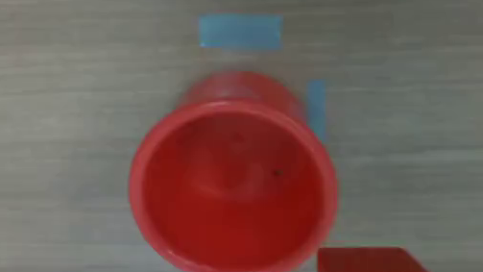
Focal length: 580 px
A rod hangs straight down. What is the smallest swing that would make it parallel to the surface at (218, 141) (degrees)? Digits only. 87
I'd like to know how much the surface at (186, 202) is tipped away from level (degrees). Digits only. 88
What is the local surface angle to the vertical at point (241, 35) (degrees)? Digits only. 89
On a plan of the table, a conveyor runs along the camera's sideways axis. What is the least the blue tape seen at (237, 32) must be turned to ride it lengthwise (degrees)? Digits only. 0
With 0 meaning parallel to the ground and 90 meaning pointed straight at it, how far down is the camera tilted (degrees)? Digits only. 67
